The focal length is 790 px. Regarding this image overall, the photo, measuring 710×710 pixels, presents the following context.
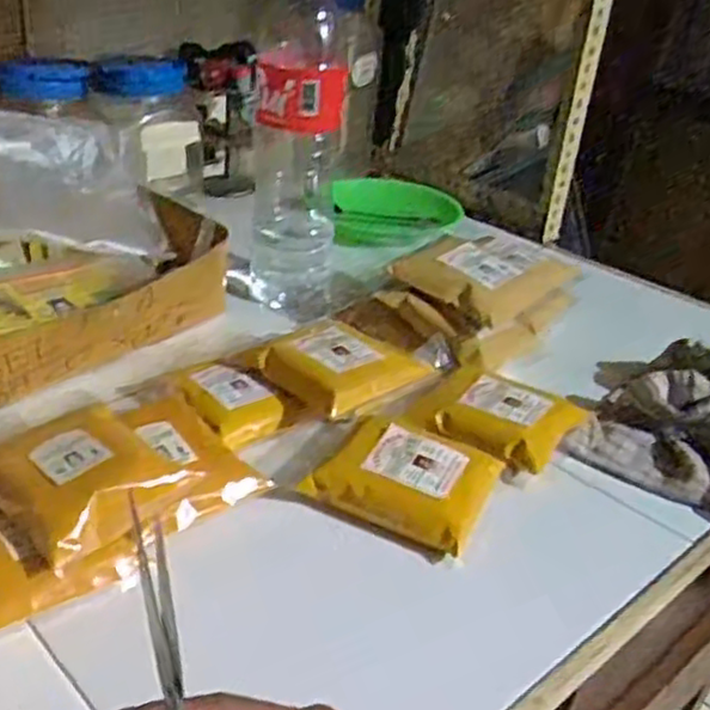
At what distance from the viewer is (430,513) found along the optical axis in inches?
20.77

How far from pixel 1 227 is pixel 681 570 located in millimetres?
640

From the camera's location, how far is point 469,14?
1.139m

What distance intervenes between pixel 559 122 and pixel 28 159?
64.0cm

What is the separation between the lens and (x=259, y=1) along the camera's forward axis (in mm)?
1046

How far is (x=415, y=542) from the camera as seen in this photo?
0.532 metres

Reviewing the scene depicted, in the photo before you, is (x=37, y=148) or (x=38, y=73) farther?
(x=38, y=73)

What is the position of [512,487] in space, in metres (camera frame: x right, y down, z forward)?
(0.118, 0.100, 0.601)

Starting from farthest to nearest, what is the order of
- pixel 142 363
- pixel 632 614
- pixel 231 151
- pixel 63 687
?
1. pixel 231 151
2. pixel 142 363
3. pixel 632 614
4. pixel 63 687

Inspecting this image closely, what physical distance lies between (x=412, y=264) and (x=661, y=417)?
267mm

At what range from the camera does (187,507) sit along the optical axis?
52.3cm

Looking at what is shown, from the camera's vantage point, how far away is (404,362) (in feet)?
2.162

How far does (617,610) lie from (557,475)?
0.140 metres

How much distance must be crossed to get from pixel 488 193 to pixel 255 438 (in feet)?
2.241

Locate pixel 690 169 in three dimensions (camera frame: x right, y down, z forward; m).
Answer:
(0.349, -0.191, 0.885)

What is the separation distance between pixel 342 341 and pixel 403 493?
0.552 feet

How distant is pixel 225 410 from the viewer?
610 millimetres

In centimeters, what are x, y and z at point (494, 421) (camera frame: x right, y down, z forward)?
(10.7, 5.3, 62.5)

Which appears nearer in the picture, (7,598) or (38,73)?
(7,598)

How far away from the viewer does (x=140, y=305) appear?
675 mm

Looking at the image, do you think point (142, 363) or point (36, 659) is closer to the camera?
point (36, 659)

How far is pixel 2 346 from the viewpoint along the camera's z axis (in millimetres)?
566

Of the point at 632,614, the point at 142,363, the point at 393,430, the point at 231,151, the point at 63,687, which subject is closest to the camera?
the point at 63,687
